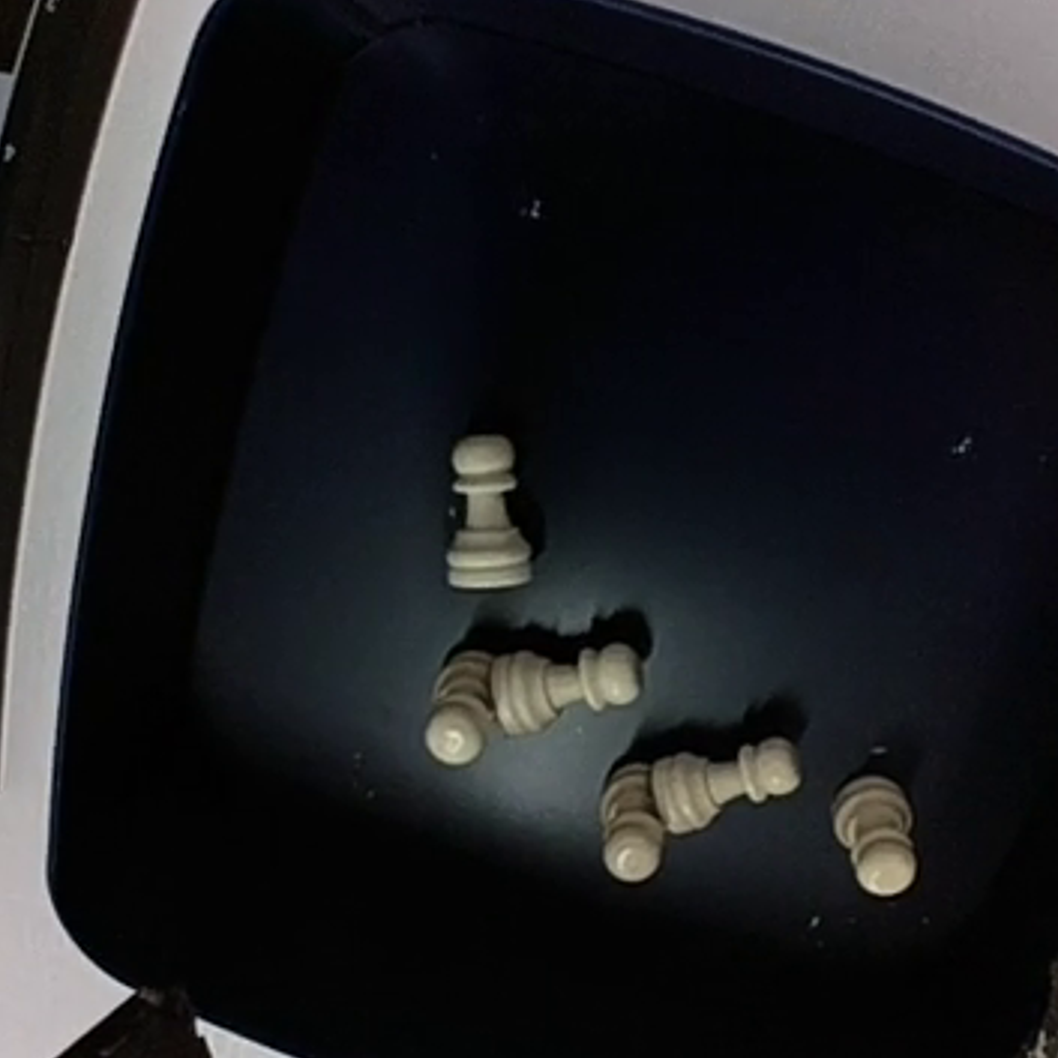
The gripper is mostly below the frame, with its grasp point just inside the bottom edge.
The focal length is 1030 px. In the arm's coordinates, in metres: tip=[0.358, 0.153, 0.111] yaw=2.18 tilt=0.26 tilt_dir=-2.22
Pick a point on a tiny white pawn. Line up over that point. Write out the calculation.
Tiny white pawn: pixel (870, 807)
Going straight down, the gripper lands at: (657, 675)
Error right in the picture ≈ 0.042 m
Error up in the picture ≈ -0.025 m
Picture right, in the arm's axes = (cos(yaw), sin(yaw)) = (cos(2.18), sin(2.18)) = (-0.572, 0.820)
Picture up, in the arm's axes = (-sin(yaw), cos(yaw)) = (-0.820, -0.572)
Move = error right × picture right + error up × picture up = 0.042 × (-0.572, 0.820) + (-0.025) × (-0.820, -0.572) = (-0.004, 0.049) m
New position = tip + move = (0.358, 0.153) + (-0.004, 0.049) = (0.354, 0.202) m
Distance to move = √((-0.004)² + 0.049²) = 0.049 m
Lined up before moving (within 0.02 m)? 0.049 ≥ 0.02, so no
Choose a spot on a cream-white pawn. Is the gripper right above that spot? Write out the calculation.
Cream-white pawn: pixel (690, 786)
Going straight down, the gripper lands at: (657, 675)
Error right in the picture ≈ 0.007 m
Error up in the picture ≈ -0.018 m
Picture right, in the arm's axes = (cos(yaw), sin(yaw)) = (cos(2.18), sin(2.18)) = (-0.572, 0.820)
Picture up, in the arm's axes = (-sin(yaw), cos(yaw)) = (-0.820, -0.572)
Move = error right × picture right + error up × picture up = 0.007 × (-0.572, 0.820) + (-0.018) × (-0.820, -0.572) = (0.011, 0.016) m
New position = tip + move = (0.358, 0.153) + (0.011, 0.016) = (0.369, 0.169) m
Distance to move = √(0.011² + 0.016²) = 0.019 m
Lined up (within 0.02 m)? 0.019 < 0.02, so yes
